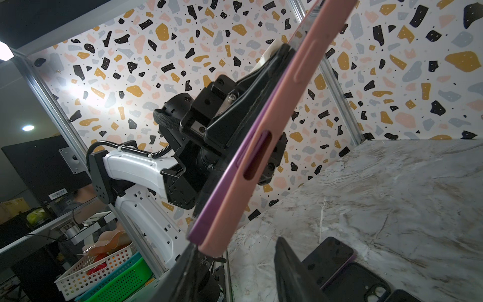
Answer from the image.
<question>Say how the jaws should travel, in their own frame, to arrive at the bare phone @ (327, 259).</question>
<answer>Right 7.4 inches, down 10.3 inches and forward 6.0 inches</answer>
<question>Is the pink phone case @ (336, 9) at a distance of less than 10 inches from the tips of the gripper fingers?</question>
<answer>Yes</answer>
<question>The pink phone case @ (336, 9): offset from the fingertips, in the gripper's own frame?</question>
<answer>Right 1.7 inches, up 4.1 inches and forward 1.1 inches</answer>
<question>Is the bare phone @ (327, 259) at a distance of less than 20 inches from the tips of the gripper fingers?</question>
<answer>Yes</answer>
